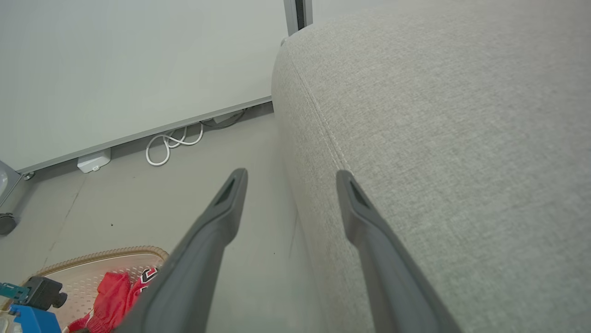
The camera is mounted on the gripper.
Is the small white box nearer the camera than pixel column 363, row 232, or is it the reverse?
Looks like pixel column 363, row 232.
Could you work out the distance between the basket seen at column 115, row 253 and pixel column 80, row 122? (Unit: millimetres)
My estimate is 512 mm.
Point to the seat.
column 438, row 138
